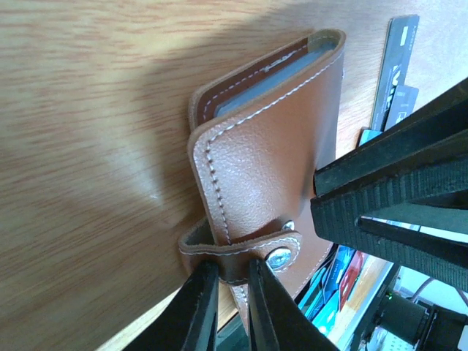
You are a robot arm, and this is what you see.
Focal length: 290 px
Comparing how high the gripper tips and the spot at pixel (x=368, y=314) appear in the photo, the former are higher.
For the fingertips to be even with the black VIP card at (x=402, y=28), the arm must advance 12.6 centimetres.
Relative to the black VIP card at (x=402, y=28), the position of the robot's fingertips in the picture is lower.
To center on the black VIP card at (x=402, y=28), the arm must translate right.
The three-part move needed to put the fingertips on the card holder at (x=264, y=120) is 0.8 centimetres to the right, 5.1 centimetres up and 0.4 centimetres forward.
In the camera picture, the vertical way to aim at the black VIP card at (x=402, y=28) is up.
